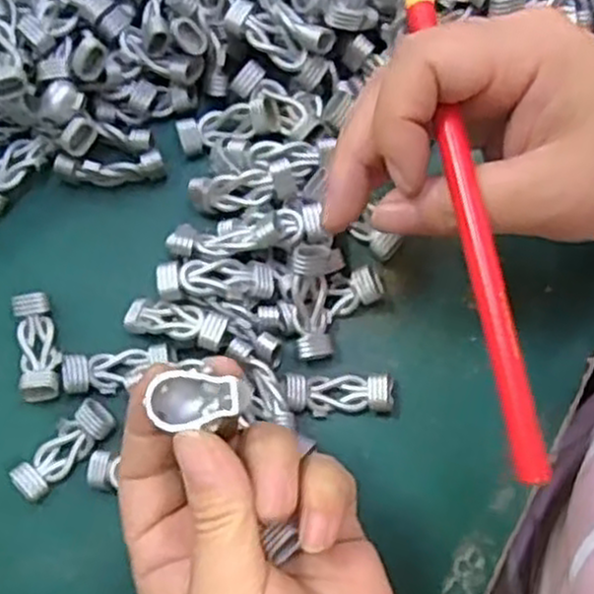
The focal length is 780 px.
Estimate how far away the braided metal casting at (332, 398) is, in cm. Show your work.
Opposite edges: (284, 395), (393, 395)
Physical size ≈ 4.4 cm
Apparent size = 393 − 284 = 109 px
Distance from the camera = focal length × physical size ÷ apparent size = 780 × 4.4 ÷ 109 = 31.5 cm
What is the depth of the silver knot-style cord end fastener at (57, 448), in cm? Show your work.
Opposite edges: (20, 494), (108, 409)
Physical size ≈ 4.8 cm
Apparent size = √((108 − 20)² + (494 − 409)²) = 122 px
Distance from the camera = focal length × physical size ÷ apparent size = 780 × 4.8 ÷ 122 = 30.7 cm
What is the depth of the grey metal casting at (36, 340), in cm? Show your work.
Opposite edges: (32, 292), (42, 402)
Physical size ≈ 4.5 cm
Apparent size = √((42 − 32)² + (402 − 292)²) = 110 px
Distance from the camera = focal length × physical size ÷ apparent size = 780 × 4.5 ÷ 110 = 31.9 cm
